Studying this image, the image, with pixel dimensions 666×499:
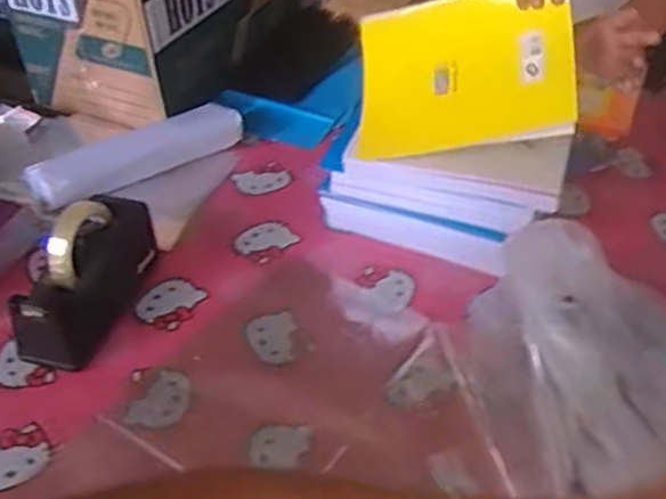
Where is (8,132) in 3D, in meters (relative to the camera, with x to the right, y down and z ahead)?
(-0.522, -0.188, 1.234)

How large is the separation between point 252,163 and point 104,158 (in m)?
0.230

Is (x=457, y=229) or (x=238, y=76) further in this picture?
(x=238, y=76)

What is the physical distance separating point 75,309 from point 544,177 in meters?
0.567

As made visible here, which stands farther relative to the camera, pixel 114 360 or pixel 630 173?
pixel 630 173

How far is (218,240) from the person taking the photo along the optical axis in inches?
40.34

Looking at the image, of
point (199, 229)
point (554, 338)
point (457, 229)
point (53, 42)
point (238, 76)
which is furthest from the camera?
point (238, 76)

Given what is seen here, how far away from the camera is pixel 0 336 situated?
92.5 cm

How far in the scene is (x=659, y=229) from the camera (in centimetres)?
101.9

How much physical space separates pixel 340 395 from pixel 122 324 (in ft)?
0.911

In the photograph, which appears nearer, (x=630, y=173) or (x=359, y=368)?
(x=359, y=368)

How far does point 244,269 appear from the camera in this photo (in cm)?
98.1

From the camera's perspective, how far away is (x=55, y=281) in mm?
858

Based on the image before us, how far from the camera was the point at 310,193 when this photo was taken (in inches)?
42.38

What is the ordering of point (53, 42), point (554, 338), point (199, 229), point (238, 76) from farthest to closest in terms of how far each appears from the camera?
point (238, 76)
point (53, 42)
point (199, 229)
point (554, 338)

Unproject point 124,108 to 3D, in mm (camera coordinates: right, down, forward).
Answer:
(-331, -224, 1218)

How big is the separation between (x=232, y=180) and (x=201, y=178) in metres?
0.078

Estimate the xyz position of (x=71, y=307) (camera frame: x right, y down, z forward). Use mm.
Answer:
(-297, 66, 872)

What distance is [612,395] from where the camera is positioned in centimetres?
65.4

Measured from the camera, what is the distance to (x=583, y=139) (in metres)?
1.125

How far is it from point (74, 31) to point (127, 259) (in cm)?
45.1

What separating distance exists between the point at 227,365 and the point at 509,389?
1.040 ft

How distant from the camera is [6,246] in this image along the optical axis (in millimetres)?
984
